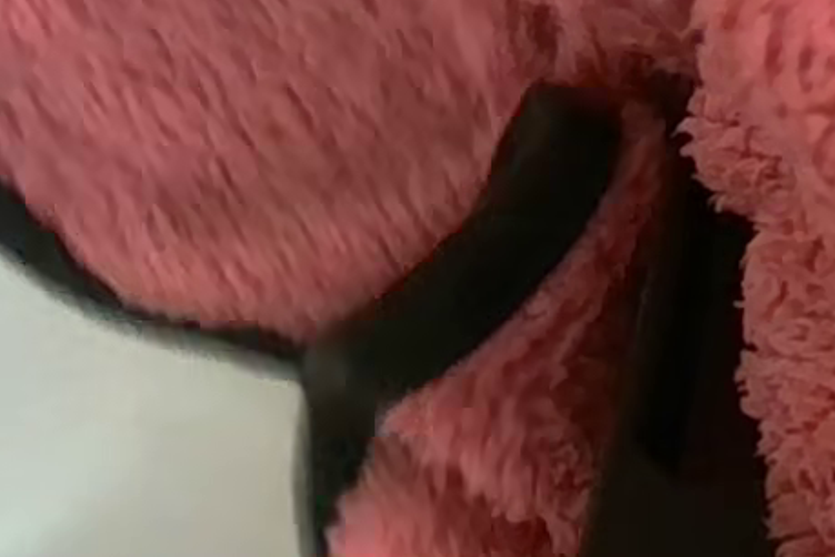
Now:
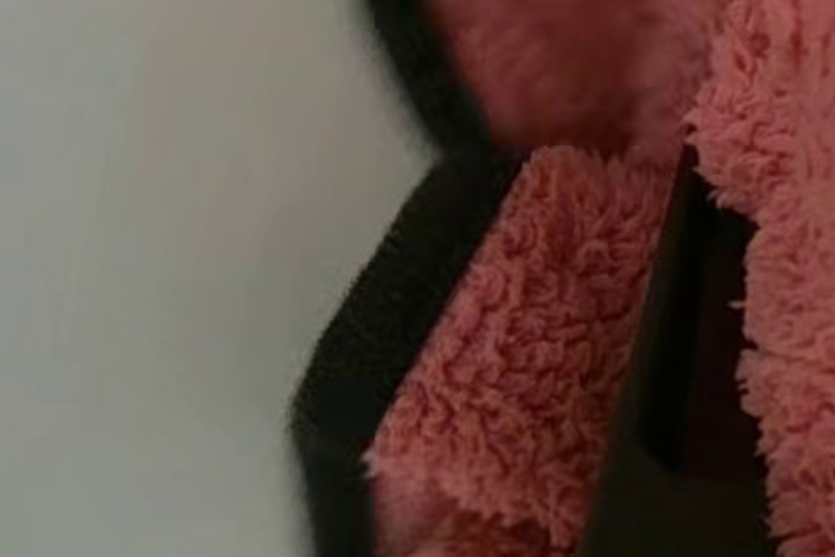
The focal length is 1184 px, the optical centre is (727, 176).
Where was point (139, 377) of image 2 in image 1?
out of view
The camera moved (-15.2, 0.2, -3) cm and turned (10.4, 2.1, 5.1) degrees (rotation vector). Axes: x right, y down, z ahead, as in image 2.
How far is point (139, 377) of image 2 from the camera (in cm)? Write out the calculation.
In image 1: out of view, so can't triangulate
Estimated depth: about 14.1 cm
